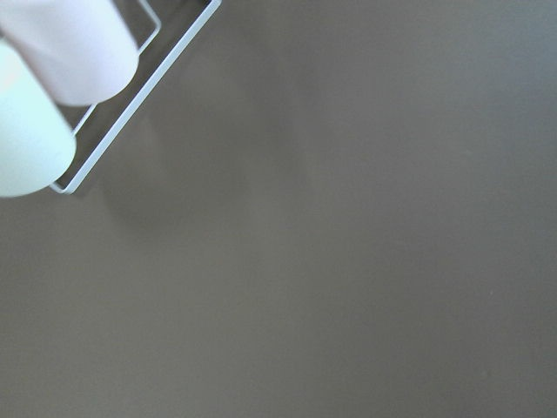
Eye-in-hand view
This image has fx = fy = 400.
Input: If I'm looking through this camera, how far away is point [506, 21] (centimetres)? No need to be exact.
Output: It's about 38 cm away.
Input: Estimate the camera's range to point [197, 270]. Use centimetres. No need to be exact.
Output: Roughly 36 cm.
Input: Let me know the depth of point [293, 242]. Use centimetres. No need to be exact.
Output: It's roughly 36 cm from the lens.
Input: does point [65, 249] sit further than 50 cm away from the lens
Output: No
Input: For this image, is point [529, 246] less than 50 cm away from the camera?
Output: Yes
